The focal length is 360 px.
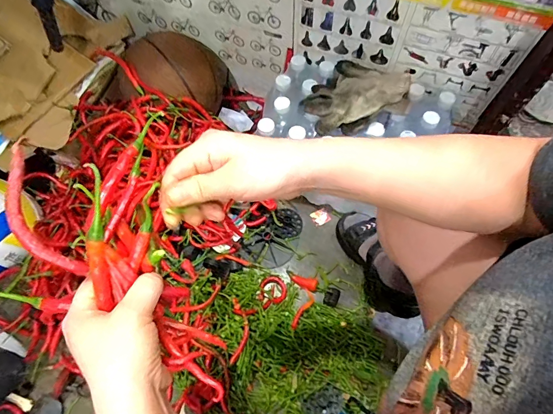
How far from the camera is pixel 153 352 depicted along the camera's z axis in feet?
0.830

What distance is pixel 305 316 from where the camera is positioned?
29.25 inches

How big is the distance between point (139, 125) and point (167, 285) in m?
0.333

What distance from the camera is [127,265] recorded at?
0.286 meters

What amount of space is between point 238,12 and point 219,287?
571mm

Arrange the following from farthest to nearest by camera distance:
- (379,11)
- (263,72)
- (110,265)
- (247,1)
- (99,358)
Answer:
(263,72) > (247,1) > (379,11) > (110,265) > (99,358)

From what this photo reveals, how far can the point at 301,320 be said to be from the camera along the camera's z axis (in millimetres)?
738

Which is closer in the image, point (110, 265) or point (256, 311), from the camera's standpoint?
point (110, 265)

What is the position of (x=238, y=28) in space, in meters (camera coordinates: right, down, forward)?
(-0.084, -0.392, 0.792)

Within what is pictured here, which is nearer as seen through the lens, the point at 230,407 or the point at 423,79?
the point at 230,407

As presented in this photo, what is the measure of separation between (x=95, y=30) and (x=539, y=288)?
36.87 inches

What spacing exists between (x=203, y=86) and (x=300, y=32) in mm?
237

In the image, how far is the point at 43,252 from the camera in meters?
0.262

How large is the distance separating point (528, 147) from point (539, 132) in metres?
0.855

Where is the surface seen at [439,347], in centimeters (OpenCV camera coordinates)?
(10.9, 9.4, 24.2)

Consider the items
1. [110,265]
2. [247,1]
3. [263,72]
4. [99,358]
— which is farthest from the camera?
[263,72]

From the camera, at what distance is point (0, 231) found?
0.709 meters

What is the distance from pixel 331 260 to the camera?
811mm

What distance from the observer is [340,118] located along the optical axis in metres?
0.655

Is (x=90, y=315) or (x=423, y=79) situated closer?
(x=90, y=315)

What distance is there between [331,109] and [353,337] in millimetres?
453

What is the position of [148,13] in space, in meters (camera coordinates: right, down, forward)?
(-0.298, -0.451, 0.843)

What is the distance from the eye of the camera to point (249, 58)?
33.88 inches
